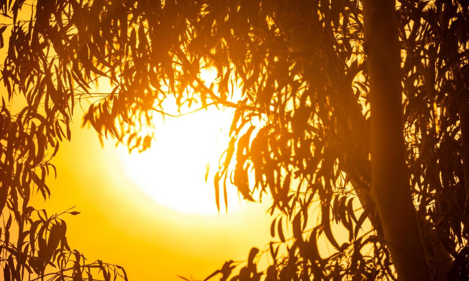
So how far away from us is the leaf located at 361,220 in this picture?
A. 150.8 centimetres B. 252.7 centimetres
B
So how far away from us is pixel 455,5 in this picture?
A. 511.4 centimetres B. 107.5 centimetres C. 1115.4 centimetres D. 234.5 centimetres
D
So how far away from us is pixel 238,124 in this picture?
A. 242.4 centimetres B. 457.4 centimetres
A
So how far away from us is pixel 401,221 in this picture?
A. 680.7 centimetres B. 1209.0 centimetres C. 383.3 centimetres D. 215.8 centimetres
D
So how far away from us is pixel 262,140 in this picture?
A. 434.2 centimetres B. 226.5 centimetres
B
